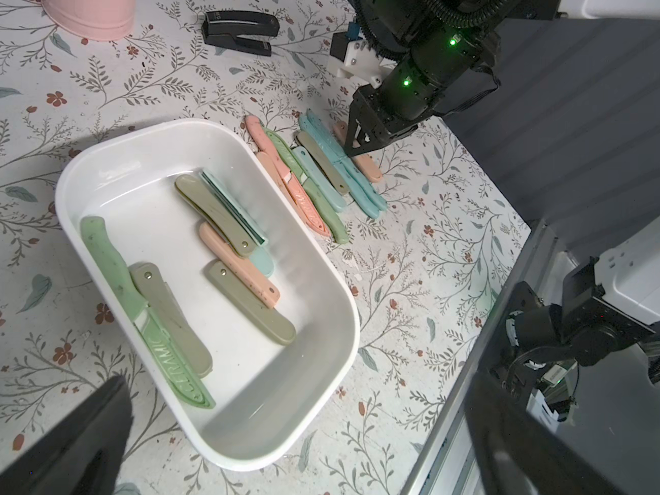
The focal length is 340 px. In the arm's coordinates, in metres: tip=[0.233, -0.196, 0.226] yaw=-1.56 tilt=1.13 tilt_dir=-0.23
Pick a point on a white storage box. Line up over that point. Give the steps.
White storage box: pixel (136, 188)
Spot straight below the gripper: (182, 422)
Error right in the image ≈ -0.064 m
Error up in the image ≈ 0.180 m
Image right, in the arm's axes = (cos(yaw), sin(yaw)) = (cos(-1.56), sin(-1.56)) = (0.011, -1.000)
Image up, in the arm's axes = (-sin(yaw), cos(yaw)) = (1.000, 0.011)
Move = error right × image right + error up × image up = -0.064 × (0.011, -1.000) + 0.180 × (1.000, 0.011) = (0.179, 0.066) m
Goal = tip + move = (0.233, -0.196) + (0.179, 0.066) = (0.412, -0.130) m
Distance to move = √(0.179² + 0.066²) = 0.191 m
Lined up before moving (within 0.02 m)? 0.191 ≥ 0.02, so no
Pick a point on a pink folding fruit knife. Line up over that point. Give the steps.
Pink folding fruit knife: pixel (368, 168)
Spot straight below the gripper: (182, 422)
Error right in the image ≈ 0.218 m
Error up in the image ≈ 0.299 m
Image right, in the arm's axes = (cos(yaw), sin(yaw)) = (cos(-1.56), sin(-1.56)) = (0.011, -1.000)
Image up, in the arm's axes = (-sin(yaw), cos(yaw)) = (1.000, 0.011)
Move = error right × image right + error up × image up = 0.218 × (0.011, -1.000) + 0.299 × (1.000, 0.011) = (0.301, -0.215) m
Goal = tip + move = (0.233, -0.196) + (0.301, -0.215) = (0.534, -0.411) m
Distance to move = √(0.301² + (-0.215)²) = 0.370 m
Lined up before moving (within 0.02 m)? 0.370 ≥ 0.02, so no
